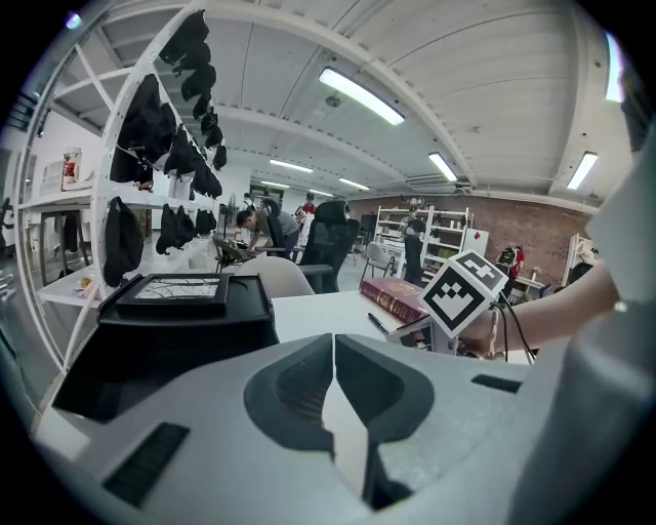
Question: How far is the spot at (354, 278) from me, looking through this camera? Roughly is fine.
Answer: 3.1 meters

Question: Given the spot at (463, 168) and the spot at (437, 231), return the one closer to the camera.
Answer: the spot at (463, 168)

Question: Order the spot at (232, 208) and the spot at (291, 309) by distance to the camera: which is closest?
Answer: the spot at (291, 309)

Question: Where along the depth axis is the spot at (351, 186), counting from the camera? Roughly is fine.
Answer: 5.0 meters

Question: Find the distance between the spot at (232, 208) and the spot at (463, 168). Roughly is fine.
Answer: 5.0 meters

